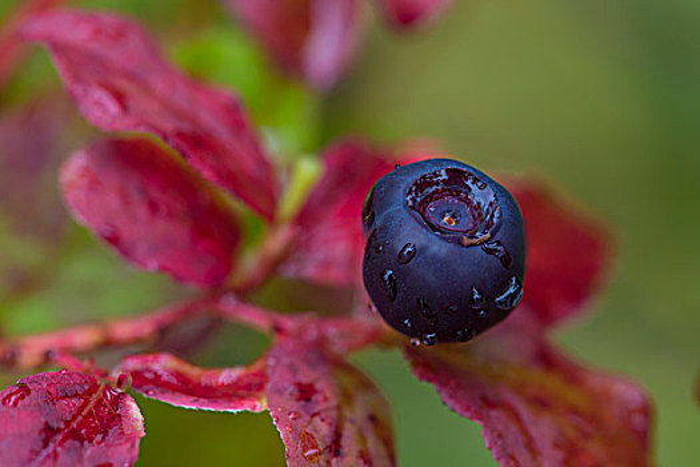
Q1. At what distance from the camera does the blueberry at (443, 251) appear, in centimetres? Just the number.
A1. 5.5

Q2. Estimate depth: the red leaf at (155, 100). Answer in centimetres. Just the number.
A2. 6.6

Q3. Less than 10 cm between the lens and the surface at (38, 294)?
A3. Yes

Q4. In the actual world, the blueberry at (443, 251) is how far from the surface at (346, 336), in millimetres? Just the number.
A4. 12

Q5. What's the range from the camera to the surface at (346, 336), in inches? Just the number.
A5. 2.6

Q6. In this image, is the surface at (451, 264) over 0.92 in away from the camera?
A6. Yes

